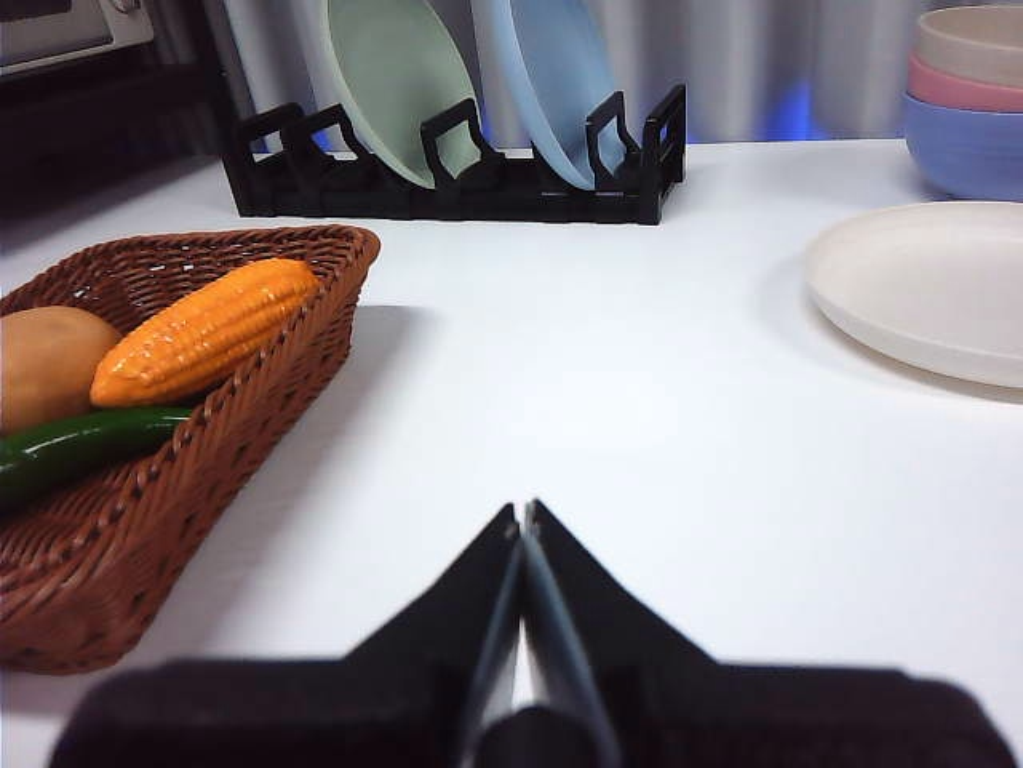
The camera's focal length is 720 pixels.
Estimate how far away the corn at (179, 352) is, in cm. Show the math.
True span ≈ 12.4 cm
Endpoints: (95, 405), (311, 271)
Apparent span = √((311 - 95)² + (405 - 271)²) = 254 px
Distance from the camera = focal length · true span / apparent span = 720 · 12.4 / 254 = 35.1 cm
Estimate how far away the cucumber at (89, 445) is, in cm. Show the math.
True span ≈ 2.5 cm
Endpoints: (77, 417), (100, 471)
Apparent span = √((100 - 77)² + (471 - 417)²) = 59 px
Distance from the camera = focal length · true span / apparent span = 720 · 2.5 / 59 = 30.5 cm
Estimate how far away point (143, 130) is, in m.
0.87
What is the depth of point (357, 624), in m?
0.25
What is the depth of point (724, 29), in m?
0.66
